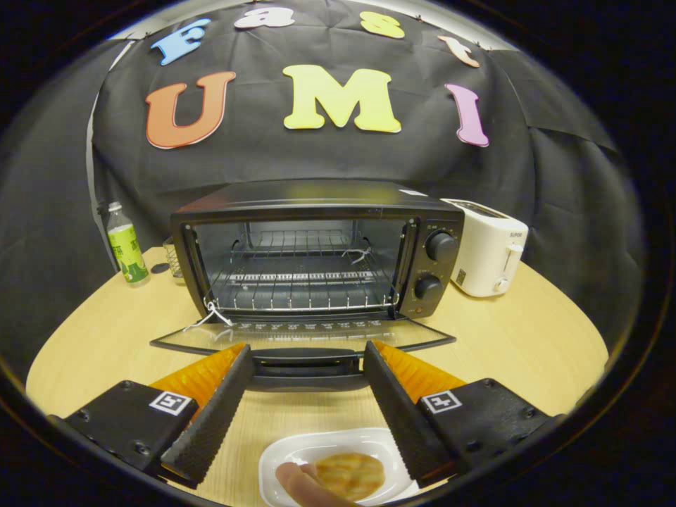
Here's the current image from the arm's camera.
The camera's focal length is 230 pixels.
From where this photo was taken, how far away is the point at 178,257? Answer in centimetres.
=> Approximately 21.4 centimeters.
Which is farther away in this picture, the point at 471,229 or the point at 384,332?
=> The point at 471,229.
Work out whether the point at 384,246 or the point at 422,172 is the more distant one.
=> The farther one is the point at 422,172.
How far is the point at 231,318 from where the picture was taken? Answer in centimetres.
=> It's about 28.0 centimeters away.
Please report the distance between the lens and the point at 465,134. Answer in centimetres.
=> Roughly 59.6 centimeters from the viewpoint.
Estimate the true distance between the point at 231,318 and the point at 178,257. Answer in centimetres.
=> approx 12.4 centimeters
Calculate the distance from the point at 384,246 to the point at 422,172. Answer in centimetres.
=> I get 45.7 centimeters.
